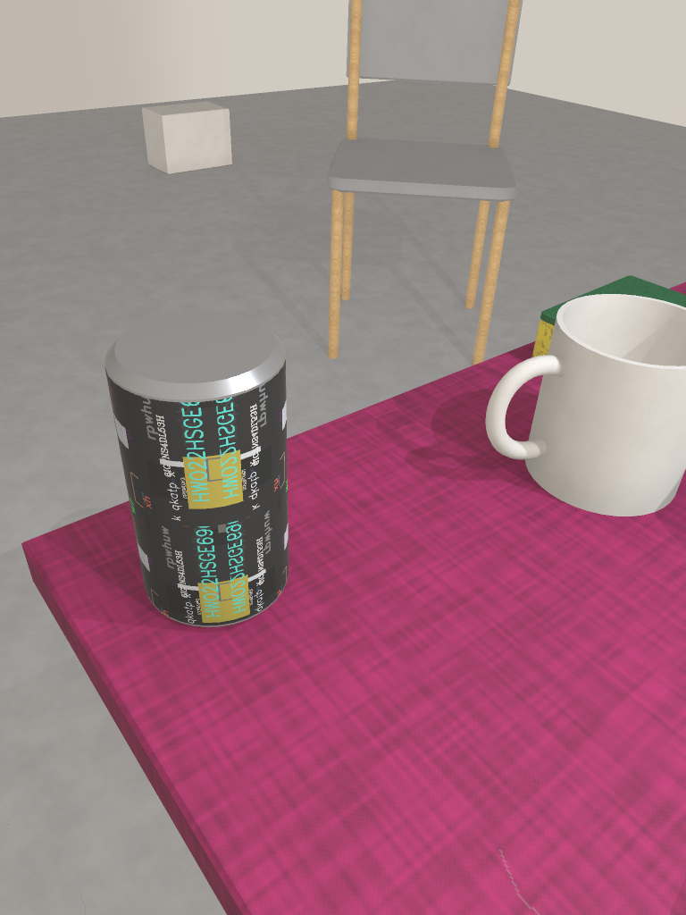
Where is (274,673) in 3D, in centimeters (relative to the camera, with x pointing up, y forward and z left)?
(-8.9, 29.6, 2.8)

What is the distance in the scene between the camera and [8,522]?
52.91 inches

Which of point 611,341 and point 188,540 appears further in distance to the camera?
point 611,341

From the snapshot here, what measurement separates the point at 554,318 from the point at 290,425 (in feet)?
3.870

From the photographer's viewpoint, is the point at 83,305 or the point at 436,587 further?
the point at 83,305

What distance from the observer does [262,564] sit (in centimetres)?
30.1

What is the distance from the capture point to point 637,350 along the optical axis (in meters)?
0.413

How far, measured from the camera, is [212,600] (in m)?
0.299

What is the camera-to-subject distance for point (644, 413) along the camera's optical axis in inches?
13.65

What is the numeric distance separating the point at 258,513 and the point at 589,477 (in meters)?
0.187

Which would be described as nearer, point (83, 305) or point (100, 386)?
point (100, 386)

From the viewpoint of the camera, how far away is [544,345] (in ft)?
1.648

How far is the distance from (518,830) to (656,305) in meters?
0.282

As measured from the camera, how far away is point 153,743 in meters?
0.269

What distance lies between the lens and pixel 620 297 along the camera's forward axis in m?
0.399

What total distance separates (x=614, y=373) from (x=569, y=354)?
2.6 centimetres

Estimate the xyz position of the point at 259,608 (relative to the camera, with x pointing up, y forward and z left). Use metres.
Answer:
(-0.066, 0.314, 0.036)

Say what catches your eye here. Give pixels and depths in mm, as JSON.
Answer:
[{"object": "mug", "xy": [605, 406], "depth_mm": 352}]
